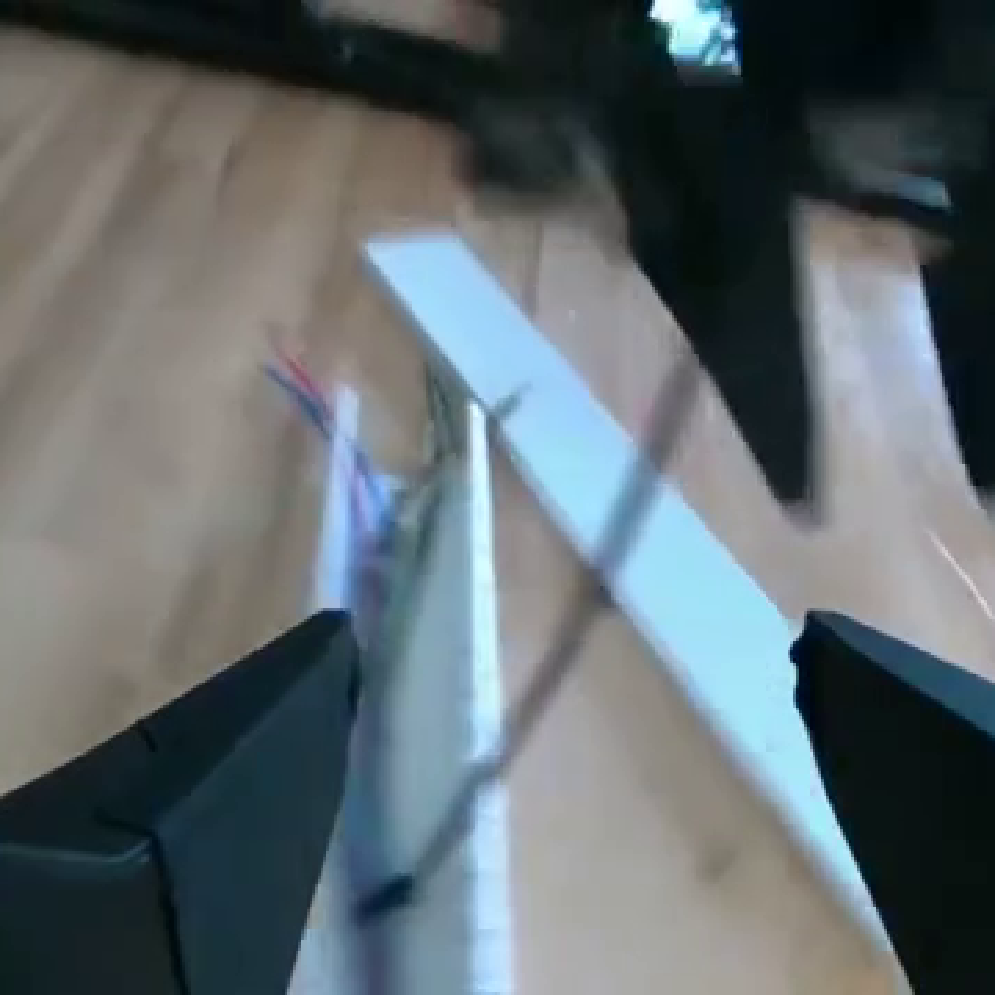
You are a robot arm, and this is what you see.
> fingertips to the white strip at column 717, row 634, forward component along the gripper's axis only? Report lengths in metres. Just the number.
0.207
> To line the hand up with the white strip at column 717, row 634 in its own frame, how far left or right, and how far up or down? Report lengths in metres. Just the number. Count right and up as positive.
[0.072, -0.113]
